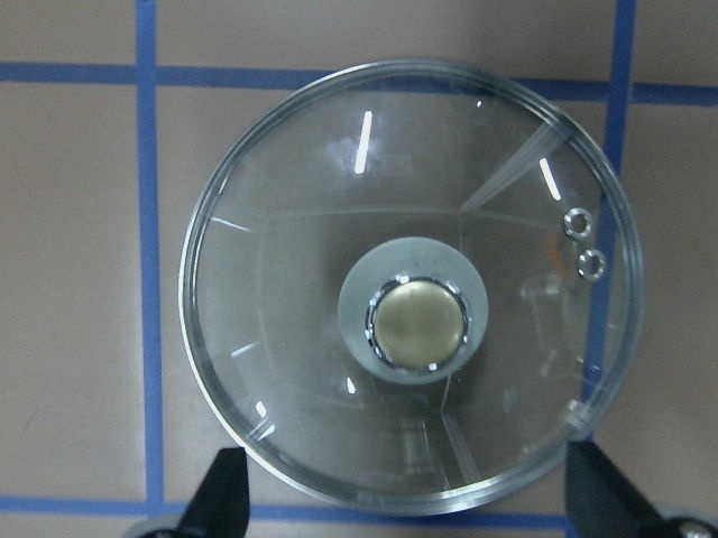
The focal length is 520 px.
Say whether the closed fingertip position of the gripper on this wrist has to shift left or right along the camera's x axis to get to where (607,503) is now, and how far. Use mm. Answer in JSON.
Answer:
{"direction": "right", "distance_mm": 45}

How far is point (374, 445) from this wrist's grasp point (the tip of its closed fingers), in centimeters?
13.7

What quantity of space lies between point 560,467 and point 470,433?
5.7cm

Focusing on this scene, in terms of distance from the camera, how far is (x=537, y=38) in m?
0.264

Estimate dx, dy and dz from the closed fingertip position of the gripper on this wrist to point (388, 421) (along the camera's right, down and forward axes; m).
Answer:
(0.002, 0.027, 0.128)

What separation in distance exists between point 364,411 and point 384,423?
0.013 metres

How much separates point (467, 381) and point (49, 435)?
237 mm

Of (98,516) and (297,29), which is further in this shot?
(98,516)

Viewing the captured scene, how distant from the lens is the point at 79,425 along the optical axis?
0.957ft

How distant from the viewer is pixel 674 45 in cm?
26.4

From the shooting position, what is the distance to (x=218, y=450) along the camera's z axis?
0.963 ft

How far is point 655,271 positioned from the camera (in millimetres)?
280

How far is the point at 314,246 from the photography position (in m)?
0.278

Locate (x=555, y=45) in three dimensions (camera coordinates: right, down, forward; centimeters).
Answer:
(9.8, -11.4, 26.4)

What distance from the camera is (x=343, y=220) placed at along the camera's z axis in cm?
27.6

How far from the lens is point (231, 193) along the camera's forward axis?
274 millimetres

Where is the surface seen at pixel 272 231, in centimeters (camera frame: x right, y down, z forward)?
(-4.9, -2.0, 27.7)

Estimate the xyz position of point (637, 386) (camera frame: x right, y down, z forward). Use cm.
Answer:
(15.2, 6.6, 28.8)

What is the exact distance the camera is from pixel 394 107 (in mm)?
268

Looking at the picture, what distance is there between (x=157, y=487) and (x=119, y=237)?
144mm

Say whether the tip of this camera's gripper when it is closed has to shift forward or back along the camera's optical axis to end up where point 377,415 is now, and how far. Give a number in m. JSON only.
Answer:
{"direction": "forward", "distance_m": 0.128}

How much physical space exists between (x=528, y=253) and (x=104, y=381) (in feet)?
0.798

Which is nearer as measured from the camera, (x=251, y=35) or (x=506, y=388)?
(x=251, y=35)

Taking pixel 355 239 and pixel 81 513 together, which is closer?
pixel 355 239

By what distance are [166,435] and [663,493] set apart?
0.937 ft
